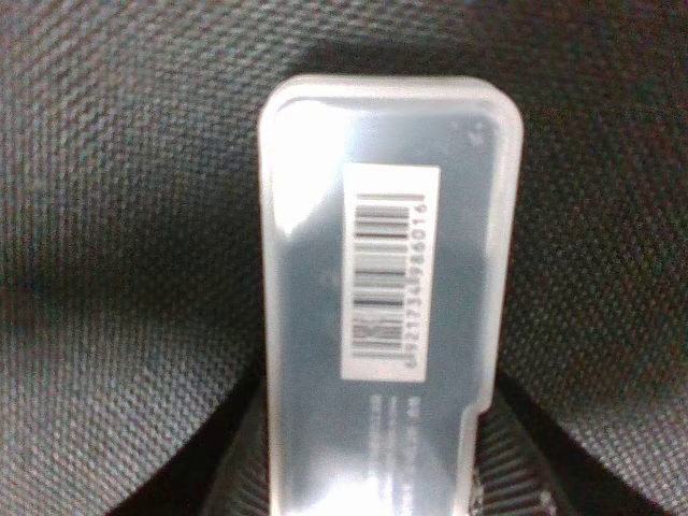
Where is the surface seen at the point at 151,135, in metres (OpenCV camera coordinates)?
(-0.031, -0.020, 0.102)

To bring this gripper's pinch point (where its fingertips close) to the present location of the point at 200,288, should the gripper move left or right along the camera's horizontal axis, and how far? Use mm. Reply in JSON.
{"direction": "left", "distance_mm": 29}

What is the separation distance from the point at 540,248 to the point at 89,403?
85 millimetres

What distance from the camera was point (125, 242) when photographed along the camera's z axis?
109mm

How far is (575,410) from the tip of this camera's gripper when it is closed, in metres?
0.040

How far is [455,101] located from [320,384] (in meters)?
0.048

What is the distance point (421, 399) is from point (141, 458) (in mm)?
58

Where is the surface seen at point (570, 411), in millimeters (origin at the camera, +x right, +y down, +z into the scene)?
(42, 28, 125)

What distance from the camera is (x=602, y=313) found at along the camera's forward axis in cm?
11.7

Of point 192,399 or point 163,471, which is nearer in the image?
point 163,471

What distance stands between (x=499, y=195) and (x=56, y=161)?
68 mm

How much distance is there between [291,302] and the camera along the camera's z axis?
9.8cm

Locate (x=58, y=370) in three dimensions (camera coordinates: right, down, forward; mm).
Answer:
(-52, 19, 118)

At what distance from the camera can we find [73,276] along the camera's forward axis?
0.364 feet

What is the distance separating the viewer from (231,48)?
0.098 meters

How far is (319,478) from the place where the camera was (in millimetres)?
109

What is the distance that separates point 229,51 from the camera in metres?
0.098

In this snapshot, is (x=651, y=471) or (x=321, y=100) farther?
(x=651, y=471)

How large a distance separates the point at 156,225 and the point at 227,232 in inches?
0.46

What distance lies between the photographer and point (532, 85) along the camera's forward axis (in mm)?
101

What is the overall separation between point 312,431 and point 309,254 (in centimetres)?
3.1

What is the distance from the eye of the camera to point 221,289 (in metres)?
0.113

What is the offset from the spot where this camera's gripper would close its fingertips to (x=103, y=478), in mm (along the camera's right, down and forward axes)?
(-51, 12, 3)

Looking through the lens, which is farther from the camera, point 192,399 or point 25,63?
point 192,399
